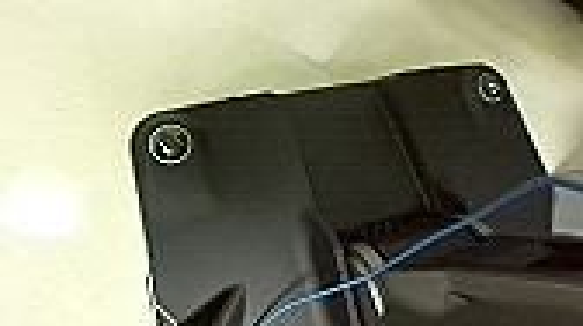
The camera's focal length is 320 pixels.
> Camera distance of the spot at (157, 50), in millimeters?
736
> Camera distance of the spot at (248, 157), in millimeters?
437
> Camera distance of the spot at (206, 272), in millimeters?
396
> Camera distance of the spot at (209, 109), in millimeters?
450
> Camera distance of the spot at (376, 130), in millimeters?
527
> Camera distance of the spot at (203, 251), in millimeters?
400
